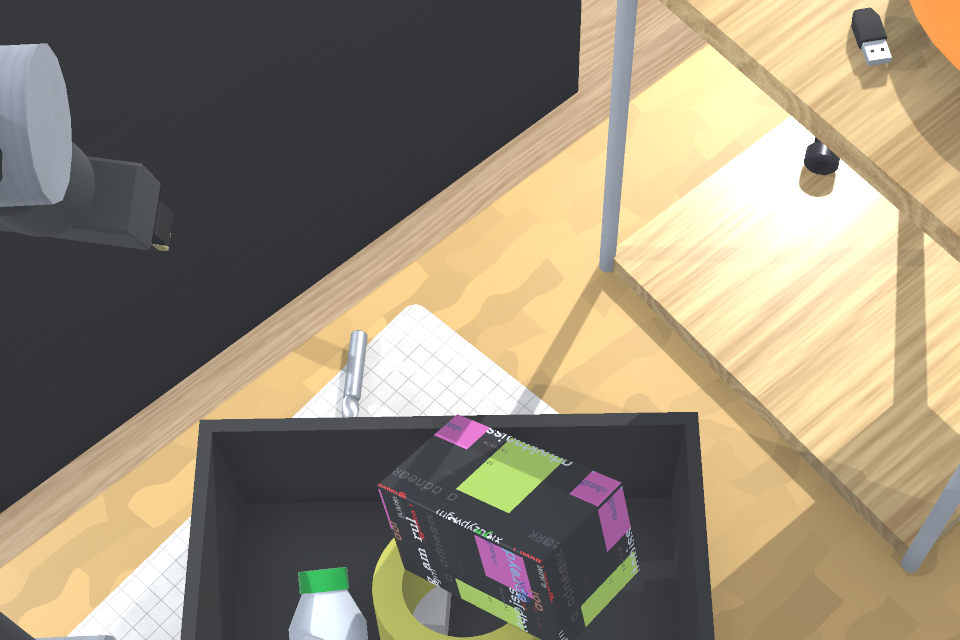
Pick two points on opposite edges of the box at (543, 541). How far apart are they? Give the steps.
True span ≈ 14.4 cm
Endpoints: (398, 466), (625, 584)
Span in pixels = sqrt((625 - 398)^2 + (584 - 466)^2) = 256 px
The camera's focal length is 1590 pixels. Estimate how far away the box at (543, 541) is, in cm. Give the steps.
Depth = focal length * true span / span in pixels = 1590 * 14.4 / 256 = 89.4 cm
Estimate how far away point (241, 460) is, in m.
0.997
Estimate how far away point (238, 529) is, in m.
1.040
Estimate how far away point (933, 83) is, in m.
0.803
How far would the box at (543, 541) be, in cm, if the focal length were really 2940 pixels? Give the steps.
Depth = focal length * true span / span in pixels = 2940 * 14.4 / 256 = 165.4 cm
